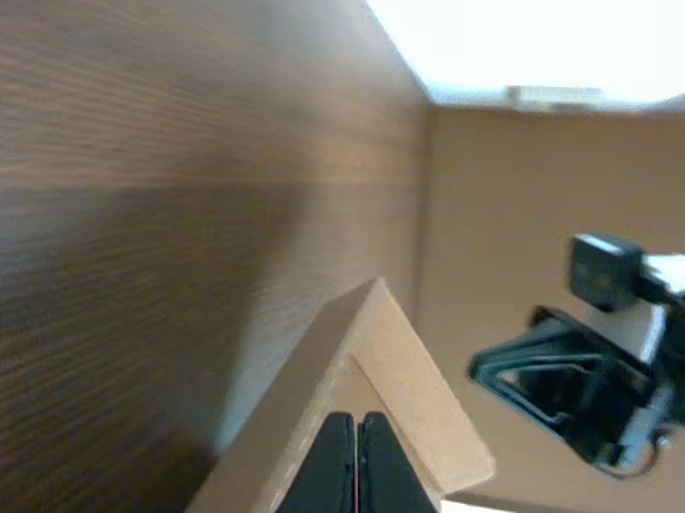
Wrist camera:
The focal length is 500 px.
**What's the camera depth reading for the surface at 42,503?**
12.8 centimetres.

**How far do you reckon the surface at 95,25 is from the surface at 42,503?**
12.3 centimetres.

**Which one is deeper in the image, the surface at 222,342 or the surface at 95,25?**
The surface at 222,342.

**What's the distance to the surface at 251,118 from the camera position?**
21.5 centimetres.

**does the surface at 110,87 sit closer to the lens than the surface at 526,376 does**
Yes.

